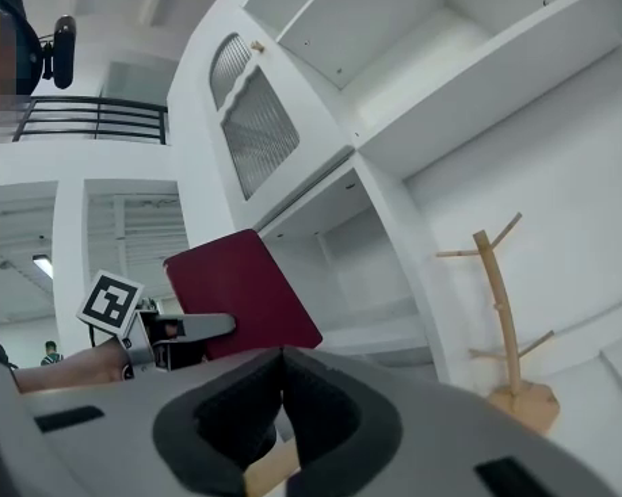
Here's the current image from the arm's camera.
- Depth to the book at (x=244, y=291), please. Tell me briefly.
- Estimated at 0.269 m.
- How far away from the viewer does the surface at (x=110, y=183) sit? Tell me briefly.
- Roughly 1.112 m from the viewpoint.
- For this image, determine the depth of the surface at (x=401, y=207). Tell me briefly.
- The surface at (x=401, y=207) sits about 0.295 m away.
- Where along the depth axis is the surface at (x=217, y=71), counting from the camera? Tell me briefly.
- About 0.444 m.
- How far into the scene is the surface at (x=235, y=332), counting from the camera? Tell me briefly.
- The camera is 0.245 m from the surface at (x=235, y=332).
